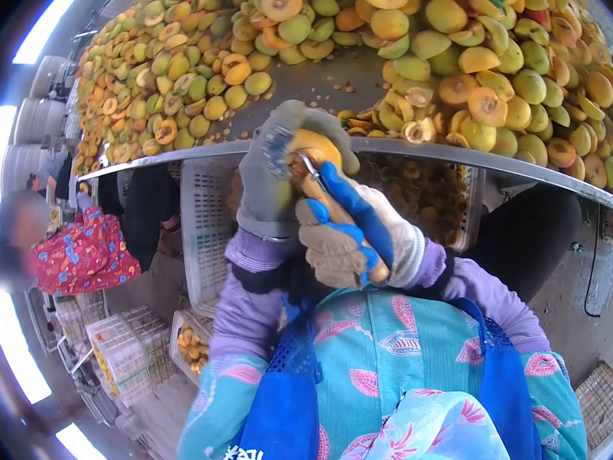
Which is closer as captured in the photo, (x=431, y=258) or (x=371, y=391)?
(x=371, y=391)

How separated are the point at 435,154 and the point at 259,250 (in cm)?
25.7

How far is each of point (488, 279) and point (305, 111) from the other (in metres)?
0.269

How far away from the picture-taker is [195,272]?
71.9 cm

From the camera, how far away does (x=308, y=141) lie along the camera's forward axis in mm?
200

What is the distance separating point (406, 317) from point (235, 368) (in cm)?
19.6

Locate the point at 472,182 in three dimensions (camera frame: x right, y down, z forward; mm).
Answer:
(362, -108, 416)

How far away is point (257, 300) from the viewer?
270 mm

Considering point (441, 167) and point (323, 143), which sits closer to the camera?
point (323, 143)

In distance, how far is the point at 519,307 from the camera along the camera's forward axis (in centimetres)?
18.6

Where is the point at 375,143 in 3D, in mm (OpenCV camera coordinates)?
(93, -121, 300)

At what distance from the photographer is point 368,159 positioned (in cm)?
50.9

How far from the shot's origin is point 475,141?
23.9 cm

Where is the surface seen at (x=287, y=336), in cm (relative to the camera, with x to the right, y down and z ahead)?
(-2.2, 11.2, 23.1)

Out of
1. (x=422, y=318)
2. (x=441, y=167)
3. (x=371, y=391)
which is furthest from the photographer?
(x=441, y=167)

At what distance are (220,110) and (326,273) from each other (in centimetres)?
43.8

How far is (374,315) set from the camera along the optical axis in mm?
219

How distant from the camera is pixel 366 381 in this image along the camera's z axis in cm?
17.0

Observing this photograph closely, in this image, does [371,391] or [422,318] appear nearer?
[371,391]

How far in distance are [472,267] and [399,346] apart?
130mm

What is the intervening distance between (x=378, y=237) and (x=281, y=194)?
94mm

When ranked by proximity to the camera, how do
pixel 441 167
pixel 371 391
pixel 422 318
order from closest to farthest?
pixel 371 391, pixel 422 318, pixel 441 167

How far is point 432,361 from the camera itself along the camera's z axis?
0.539 ft
